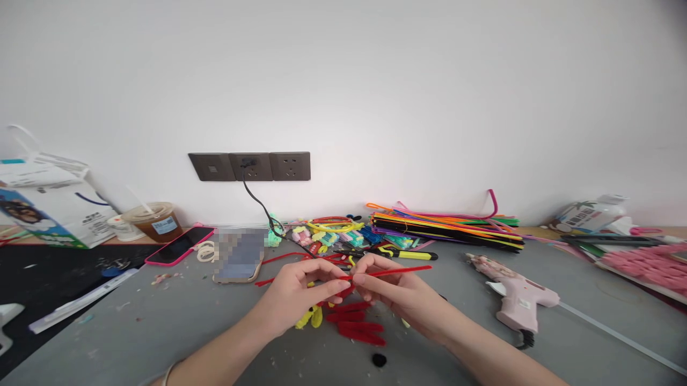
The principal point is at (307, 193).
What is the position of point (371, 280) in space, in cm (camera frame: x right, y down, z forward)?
(7.6, 13.8, 19.9)

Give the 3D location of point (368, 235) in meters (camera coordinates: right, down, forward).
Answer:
(0.137, 0.124, 0.377)

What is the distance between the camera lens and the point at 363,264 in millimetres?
224

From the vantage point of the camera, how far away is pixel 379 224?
13.44 inches

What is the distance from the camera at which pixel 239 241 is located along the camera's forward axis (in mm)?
401

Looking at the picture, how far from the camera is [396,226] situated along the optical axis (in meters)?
0.34

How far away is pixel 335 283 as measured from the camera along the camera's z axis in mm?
204

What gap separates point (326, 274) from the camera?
0.765 ft

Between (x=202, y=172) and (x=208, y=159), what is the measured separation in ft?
0.14

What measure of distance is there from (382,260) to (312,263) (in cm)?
9.7

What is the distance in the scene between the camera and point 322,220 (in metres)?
0.44

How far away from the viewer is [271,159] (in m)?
0.35

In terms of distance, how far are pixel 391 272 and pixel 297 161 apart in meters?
0.29

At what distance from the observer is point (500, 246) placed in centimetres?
34.7

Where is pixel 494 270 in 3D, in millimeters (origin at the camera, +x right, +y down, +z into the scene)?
(322, 174, 287)

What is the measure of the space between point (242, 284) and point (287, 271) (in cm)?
15.5

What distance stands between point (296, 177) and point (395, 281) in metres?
0.29
